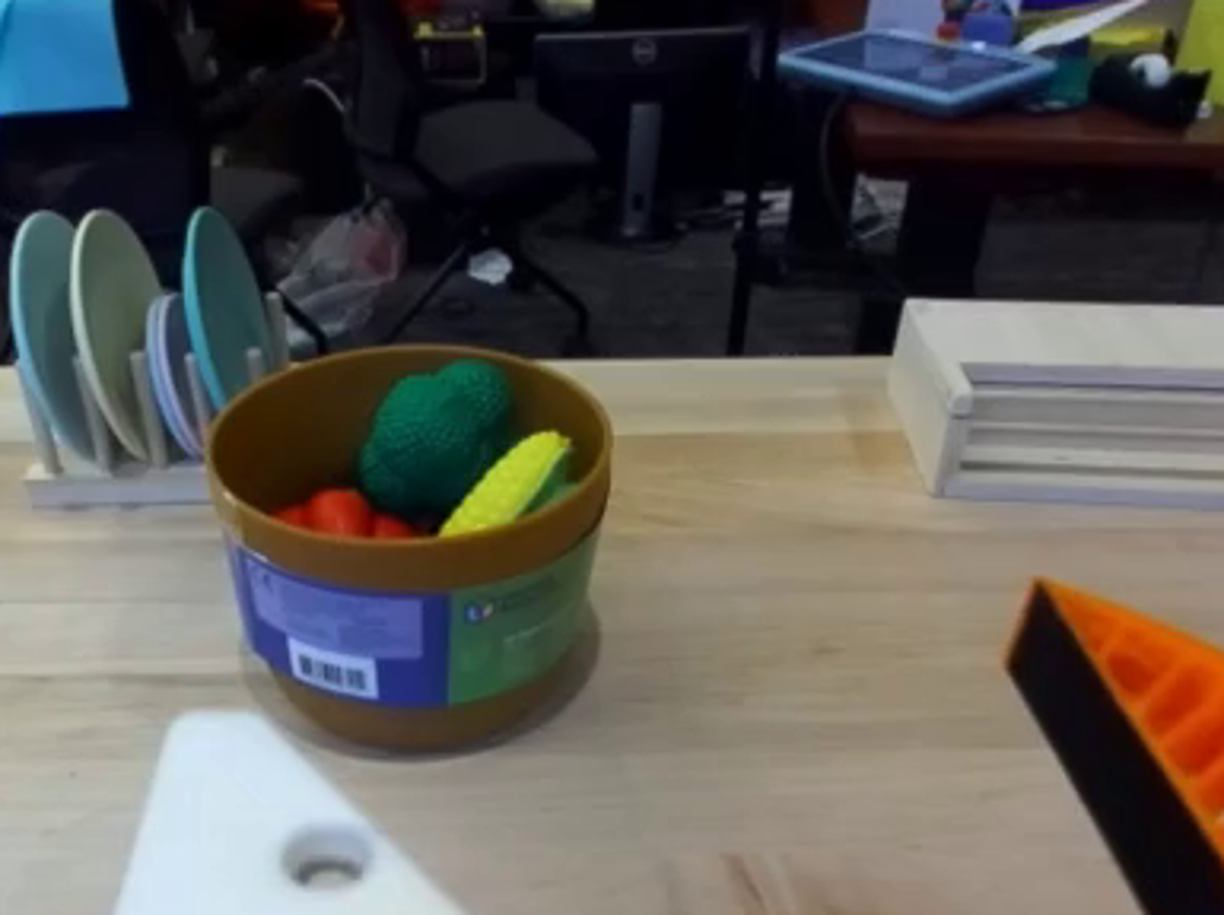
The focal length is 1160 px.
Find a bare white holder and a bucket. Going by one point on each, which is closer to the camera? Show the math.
Bare white holder: pixel (160, 481), depth ≈ 54.3 cm
Bucket: pixel (414, 630), depth ≈ 36.7 cm
Compare the depths: 36.7 < 54.3
Closer to the camera: bucket
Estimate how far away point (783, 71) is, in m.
1.58
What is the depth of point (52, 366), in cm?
49.8
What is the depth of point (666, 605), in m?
0.48
